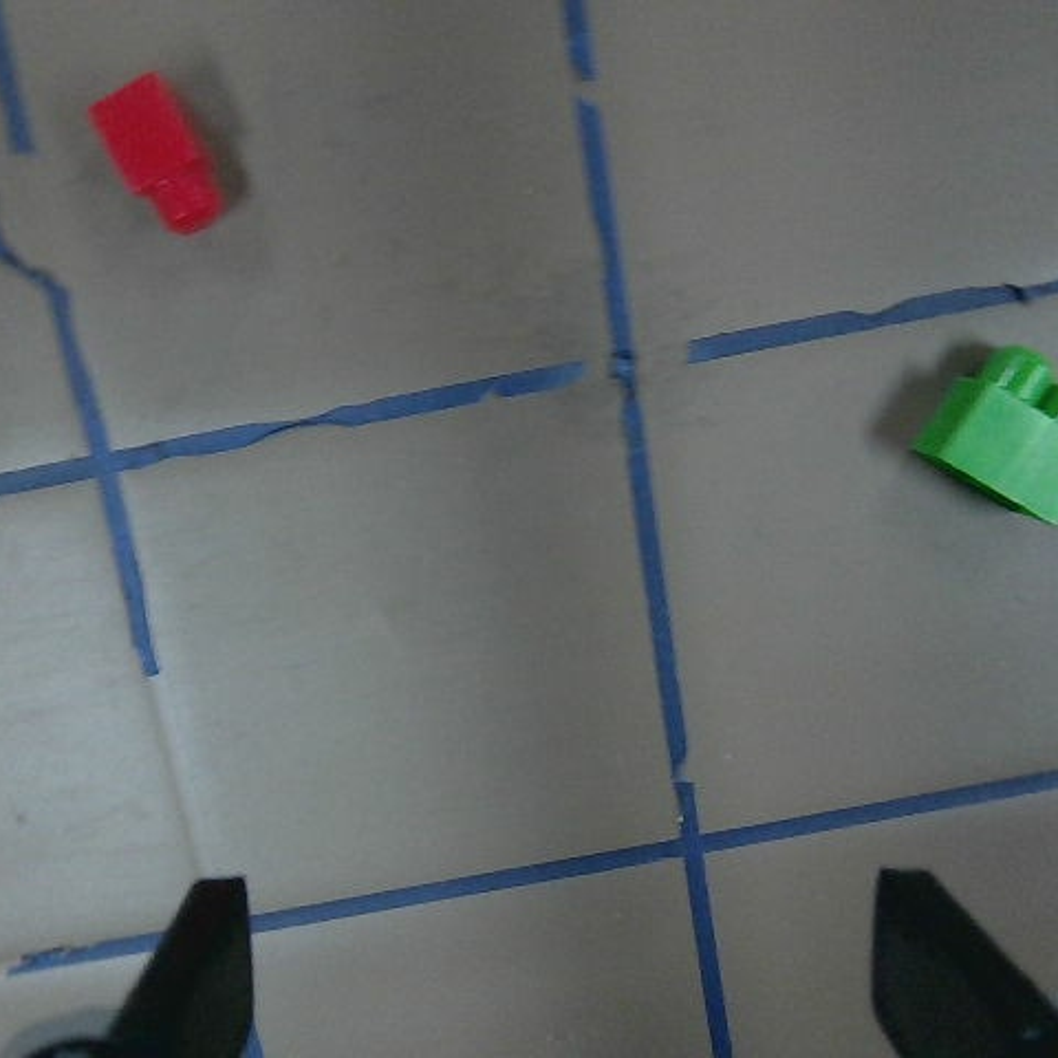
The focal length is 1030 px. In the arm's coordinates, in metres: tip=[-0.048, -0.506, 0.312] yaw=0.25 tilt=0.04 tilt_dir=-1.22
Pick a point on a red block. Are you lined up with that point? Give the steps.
Red block: pixel (159, 155)
Going straight down, the gripper lands at: (505, 548)
Offset right in the picture ≈ -0.135 m
Offset up in the picture ≈ 0.168 m
Picture right, in the arm's axes = (cos(yaw), sin(yaw)) = (cos(0.25), sin(0.25)) = (0.969, 0.247)
Picture up, in the arm's axes = (-sin(yaw), cos(yaw)) = (-0.247, 0.969)
Move = offset right × picture right + offset up × picture up = -0.135 × (0.969, 0.247) + 0.168 × (-0.247, 0.969) = (-0.172, 0.129) m
Target = tip + move = (-0.048, -0.506) + (-0.172, 0.129) = (-0.220, -0.377) m
Length of the move = √((-0.172)² + 0.129²) = 0.215 m
Lined up (within 0.02 m)? 0.215 ≥ 0.02, so no
